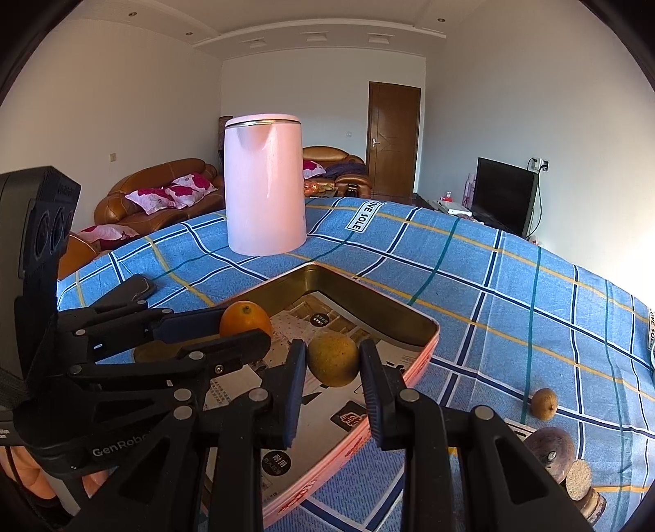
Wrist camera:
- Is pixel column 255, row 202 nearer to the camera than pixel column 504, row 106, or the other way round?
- Pixel column 255, row 202
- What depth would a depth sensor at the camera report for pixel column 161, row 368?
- 8 cm
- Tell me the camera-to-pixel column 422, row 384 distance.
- 18 cm
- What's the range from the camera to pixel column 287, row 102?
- 332 cm
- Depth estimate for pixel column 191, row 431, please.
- 6 cm
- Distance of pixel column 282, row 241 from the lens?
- 38 cm
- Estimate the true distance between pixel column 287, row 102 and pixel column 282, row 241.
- 415 cm
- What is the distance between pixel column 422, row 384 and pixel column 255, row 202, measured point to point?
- 31 cm
